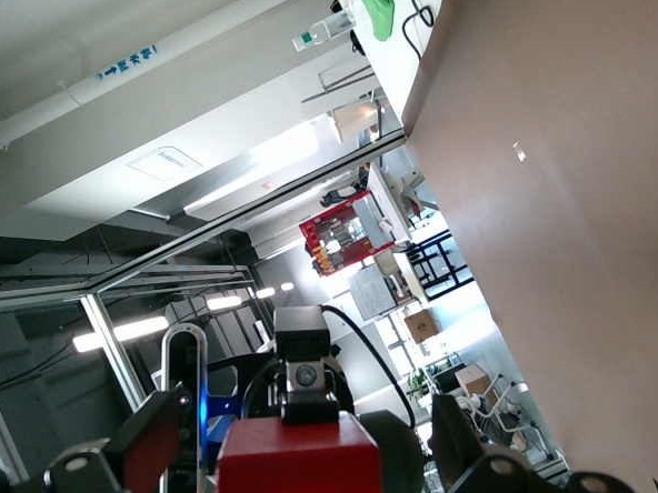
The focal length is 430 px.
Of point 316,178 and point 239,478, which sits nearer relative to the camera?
point 239,478

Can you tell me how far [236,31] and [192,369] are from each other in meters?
2.67

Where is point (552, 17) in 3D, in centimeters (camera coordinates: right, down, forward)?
(25.4, -26.0, 47.8)

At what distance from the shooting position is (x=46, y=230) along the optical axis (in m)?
3.06

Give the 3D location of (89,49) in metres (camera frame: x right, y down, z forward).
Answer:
(-1.422, -1.172, 2.560)

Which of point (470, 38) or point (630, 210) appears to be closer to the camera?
point (630, 210)

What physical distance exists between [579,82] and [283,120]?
112.10 inches

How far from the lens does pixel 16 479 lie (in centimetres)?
90.5

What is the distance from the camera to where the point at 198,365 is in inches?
12.69

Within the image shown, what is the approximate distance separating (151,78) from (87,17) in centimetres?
43.1

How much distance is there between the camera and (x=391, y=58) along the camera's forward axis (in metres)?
1.16

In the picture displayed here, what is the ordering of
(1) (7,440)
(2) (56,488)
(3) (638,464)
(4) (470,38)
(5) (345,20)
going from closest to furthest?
(2) (56,488)
(4) (470,38)
(3) (638,464)
(1) (7,440)
(5) (345,20)

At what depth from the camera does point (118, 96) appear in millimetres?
2588

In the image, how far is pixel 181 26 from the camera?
2.58 meters

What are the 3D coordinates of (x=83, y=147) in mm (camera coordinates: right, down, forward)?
(-1477, -600, 2603)

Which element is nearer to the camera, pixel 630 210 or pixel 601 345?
pixel 630 210

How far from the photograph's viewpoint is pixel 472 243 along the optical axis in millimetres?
1179

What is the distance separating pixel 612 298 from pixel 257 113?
8.606 ft

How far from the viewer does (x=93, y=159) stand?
2607 mm

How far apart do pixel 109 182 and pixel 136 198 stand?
0.41 m

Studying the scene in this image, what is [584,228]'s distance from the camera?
0.61 metres

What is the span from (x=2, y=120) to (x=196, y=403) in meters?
3.10

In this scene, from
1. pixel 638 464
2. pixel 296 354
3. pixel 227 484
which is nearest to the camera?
pixel 227 484
